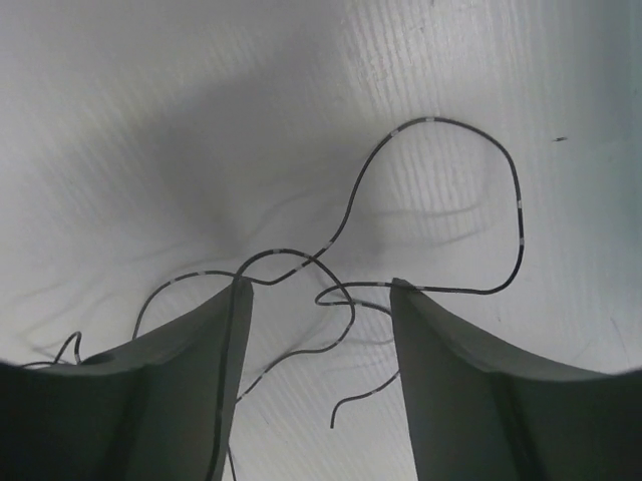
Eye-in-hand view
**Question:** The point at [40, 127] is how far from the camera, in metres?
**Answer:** 0.148 m

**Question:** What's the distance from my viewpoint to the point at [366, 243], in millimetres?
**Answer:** 169 mm

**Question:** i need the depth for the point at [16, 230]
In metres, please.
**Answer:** 0.163 m

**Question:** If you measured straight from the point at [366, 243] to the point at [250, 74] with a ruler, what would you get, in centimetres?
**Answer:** 8.1 cm

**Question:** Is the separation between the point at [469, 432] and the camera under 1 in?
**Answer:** no

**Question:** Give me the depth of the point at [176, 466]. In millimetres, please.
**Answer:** 78 mm

